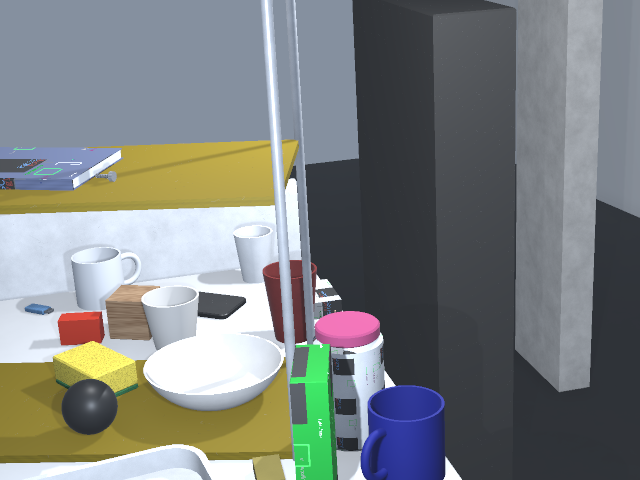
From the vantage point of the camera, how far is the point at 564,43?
2963mm

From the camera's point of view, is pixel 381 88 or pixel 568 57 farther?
pixel 568 57

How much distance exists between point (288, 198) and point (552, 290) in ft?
5.185

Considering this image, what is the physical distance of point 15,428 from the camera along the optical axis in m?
1.294

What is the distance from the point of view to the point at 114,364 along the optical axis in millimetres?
1360

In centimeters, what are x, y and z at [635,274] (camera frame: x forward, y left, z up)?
(421.5, -127.0, -13.9)

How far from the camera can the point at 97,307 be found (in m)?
1.667

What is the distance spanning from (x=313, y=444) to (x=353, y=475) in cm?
16.5

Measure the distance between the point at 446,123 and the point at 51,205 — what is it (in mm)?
1297

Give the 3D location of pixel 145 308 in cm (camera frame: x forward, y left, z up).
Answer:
(148.4, 24.7, -9.7)

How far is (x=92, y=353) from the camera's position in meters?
1.395

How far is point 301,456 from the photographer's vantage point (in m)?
1.030

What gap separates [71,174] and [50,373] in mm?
371

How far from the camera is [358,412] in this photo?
1.196 metres

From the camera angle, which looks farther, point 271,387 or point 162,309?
point 162,309

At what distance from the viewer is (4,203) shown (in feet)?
3.727

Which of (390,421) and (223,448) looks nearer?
(390,421)
